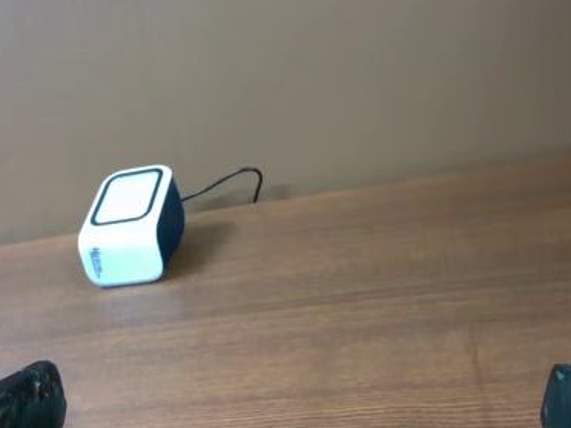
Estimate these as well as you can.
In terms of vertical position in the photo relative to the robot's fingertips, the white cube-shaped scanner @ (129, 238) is further up.
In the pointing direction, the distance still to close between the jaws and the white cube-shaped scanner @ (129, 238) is 36.9 cm.
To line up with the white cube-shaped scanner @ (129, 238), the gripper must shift left.
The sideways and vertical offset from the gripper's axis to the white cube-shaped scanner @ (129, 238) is 17.8 cm left and 16.9 cm down.
